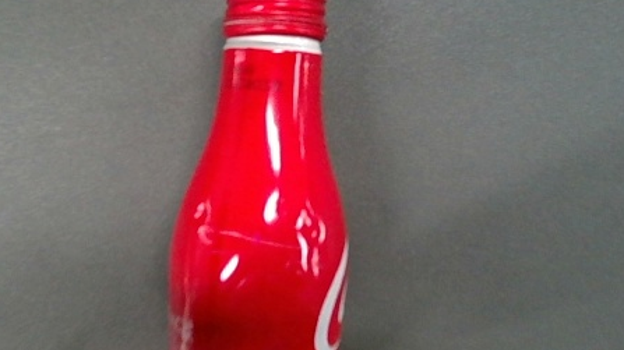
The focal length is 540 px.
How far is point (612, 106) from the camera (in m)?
0.169
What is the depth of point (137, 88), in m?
0.178
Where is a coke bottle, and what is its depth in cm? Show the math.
Pixel: (258, 254)
Edge pixels: (173, 237), (346, 243)
Size in pixels = sqrt((346 - 173)**2 + (243 - 237)**2) = 173 px
Actual size ~ 4.7 cm
Distance = focal length * actual size / size in pixels = 540 * 4.7 / 173 = 14.7 cm
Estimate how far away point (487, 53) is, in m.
0.169
